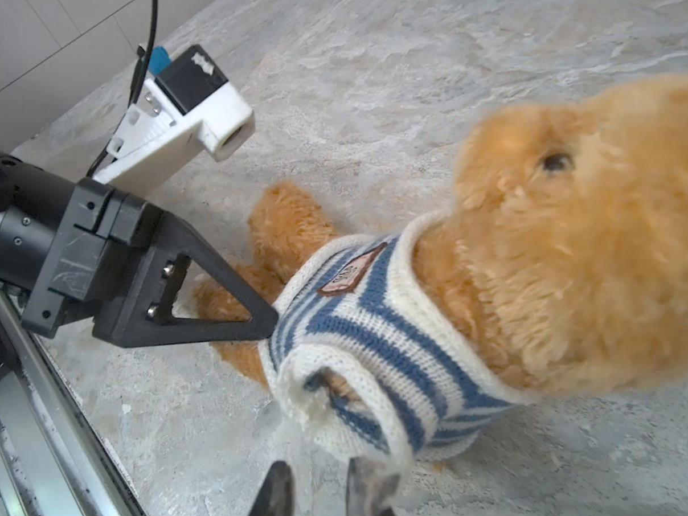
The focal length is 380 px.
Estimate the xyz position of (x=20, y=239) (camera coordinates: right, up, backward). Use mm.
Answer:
(-149, 8, -165)

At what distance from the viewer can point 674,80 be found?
119mm

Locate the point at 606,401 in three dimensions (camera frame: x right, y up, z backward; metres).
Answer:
(0.148, -0.077, -0.232)

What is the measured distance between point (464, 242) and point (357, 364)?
0.06 m

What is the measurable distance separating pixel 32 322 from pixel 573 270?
197 mm

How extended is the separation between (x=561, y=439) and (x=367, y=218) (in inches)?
7.66

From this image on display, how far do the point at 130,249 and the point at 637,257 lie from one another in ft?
0.63

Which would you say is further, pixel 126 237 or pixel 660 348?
pixel 126 237

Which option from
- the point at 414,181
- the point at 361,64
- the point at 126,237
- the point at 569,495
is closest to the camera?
the point at 126,237

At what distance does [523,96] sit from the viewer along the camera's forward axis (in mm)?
382

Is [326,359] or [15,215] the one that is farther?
[15,215]

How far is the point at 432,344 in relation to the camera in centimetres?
13.3

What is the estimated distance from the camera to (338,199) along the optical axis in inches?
13.84

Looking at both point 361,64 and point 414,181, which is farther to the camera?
point 361,64

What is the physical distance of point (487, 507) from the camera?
21.2cm

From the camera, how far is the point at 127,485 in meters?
0.25

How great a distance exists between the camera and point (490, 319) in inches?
5.30

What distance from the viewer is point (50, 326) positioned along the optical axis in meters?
0.15

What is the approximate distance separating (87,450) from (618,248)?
32.9 cm

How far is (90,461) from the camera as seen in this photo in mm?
256

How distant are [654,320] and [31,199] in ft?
0.78

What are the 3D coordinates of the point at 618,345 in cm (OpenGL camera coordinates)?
(7.6, -2.3, -11.3)

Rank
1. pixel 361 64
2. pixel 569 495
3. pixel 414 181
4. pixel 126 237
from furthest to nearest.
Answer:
pixel 361 64
pixel 414 181
pixel 569 495
pixel 126 237
